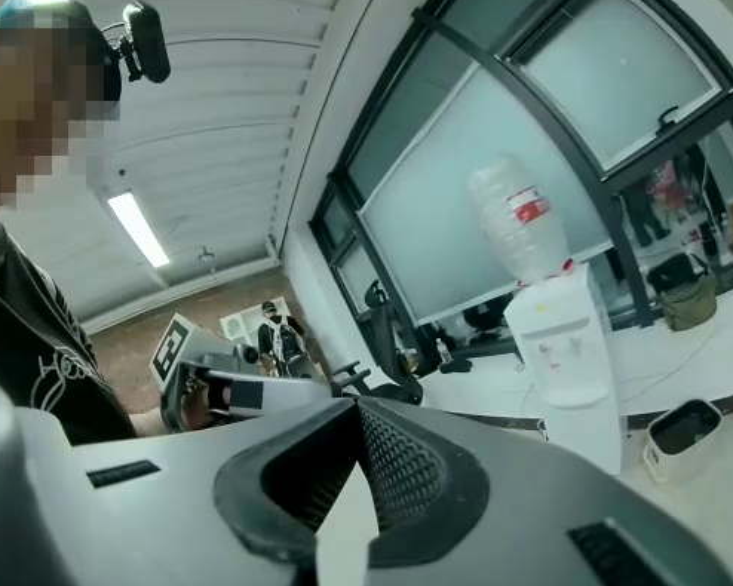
The z-distance from the camera to the spot at 457,428 is 8 centimeters.
The z-distance from the camera to the spot at 554,278 is 65 centimeters.
The z-distance from the camera to the spot at 552,230 is 60 centimeters.
The z-distance from the camera to the spot at 331,404 is 10 centimeters.
The z-distance from the camera to the spot at 214,382 is 15 centimeters.
The z-distance from the camera to the spot at 224,98 is 116 centimeters.
In this image, the depth of the spot at 252,251 is roughly 330 centimeters.
Straight-line distance, the spot at 552,230 to the spot at 457,428: 82 centimeters.
